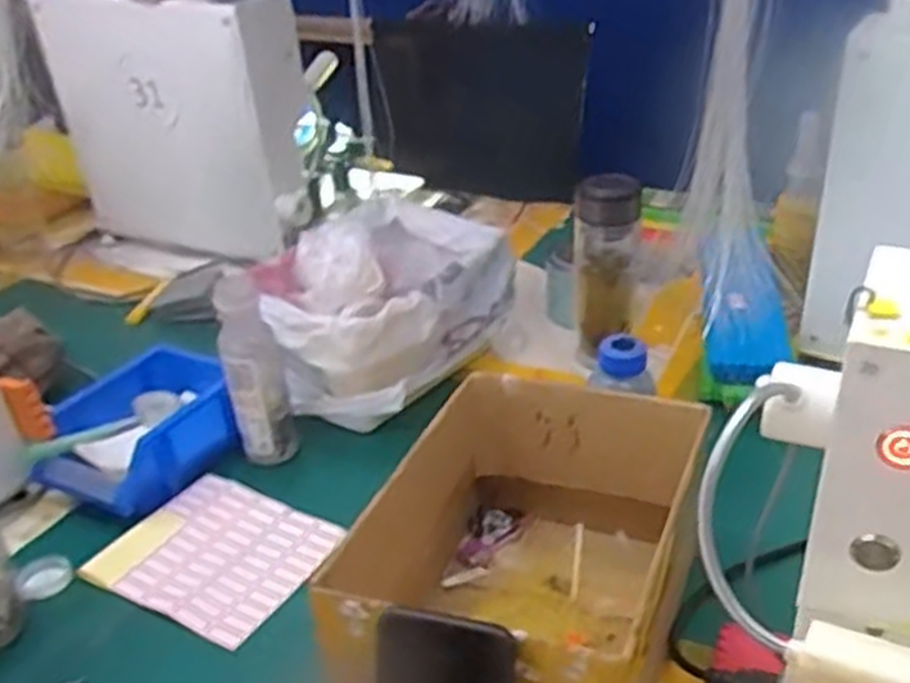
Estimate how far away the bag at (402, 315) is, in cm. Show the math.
Edge pixels: (259, 298), (513, 298)
Physical span ≈ 27.7 cm
Span in pixels = 513 − 259 = 254 px
Focal length ≈ 920 px
Distance = focal length × physical span ÷ span in pixels = 920 × 27.7 ÷ 254 = 100.3 cm
